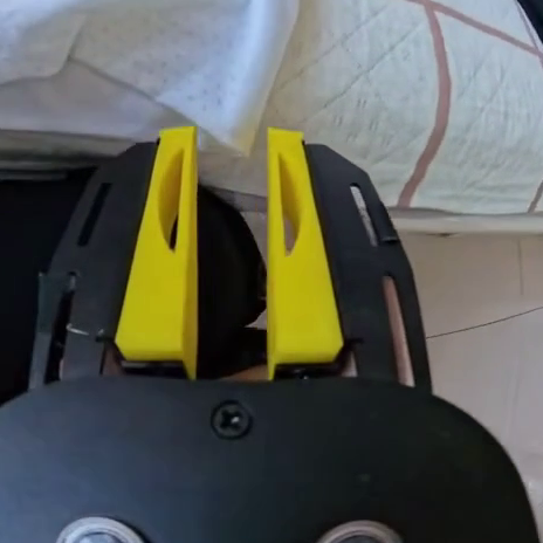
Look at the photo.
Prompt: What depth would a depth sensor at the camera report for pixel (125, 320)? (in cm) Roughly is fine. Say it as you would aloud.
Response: Seven centimetres.

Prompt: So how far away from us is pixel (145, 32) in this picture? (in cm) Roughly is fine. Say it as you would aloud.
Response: Fourteen centimetres.

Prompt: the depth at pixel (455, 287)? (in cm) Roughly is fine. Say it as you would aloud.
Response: One hundred seven centimetres.

